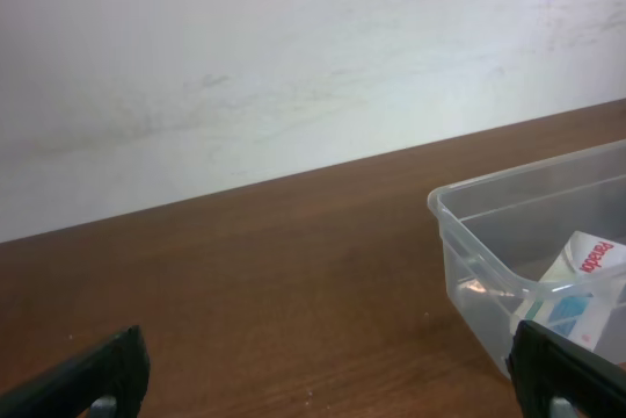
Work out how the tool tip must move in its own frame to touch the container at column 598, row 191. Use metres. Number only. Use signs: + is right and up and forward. [0.239, -0.060, 0.238]
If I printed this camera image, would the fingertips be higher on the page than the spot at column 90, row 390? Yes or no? yes
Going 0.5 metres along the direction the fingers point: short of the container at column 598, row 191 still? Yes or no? no
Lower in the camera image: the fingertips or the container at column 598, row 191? the fingertips
